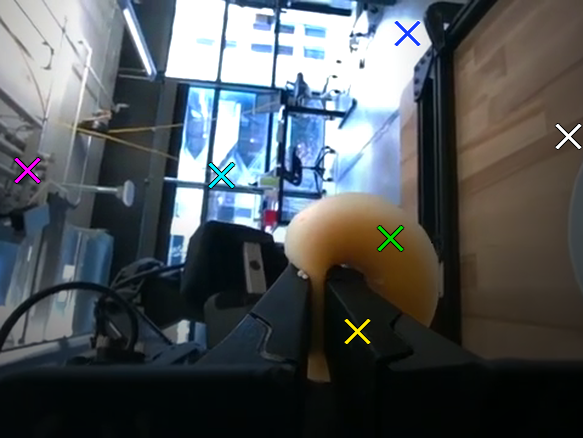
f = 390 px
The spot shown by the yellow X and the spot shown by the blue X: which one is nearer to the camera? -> the spot shown by the yellow X
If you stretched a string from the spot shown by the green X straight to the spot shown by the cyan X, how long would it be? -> about 414.8cm
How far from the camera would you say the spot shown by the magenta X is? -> about 278.1cm
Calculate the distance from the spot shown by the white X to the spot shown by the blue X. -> about 284.5cm
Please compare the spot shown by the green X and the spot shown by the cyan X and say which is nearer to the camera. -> the spot shown by the green X
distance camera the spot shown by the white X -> about 32.1cm
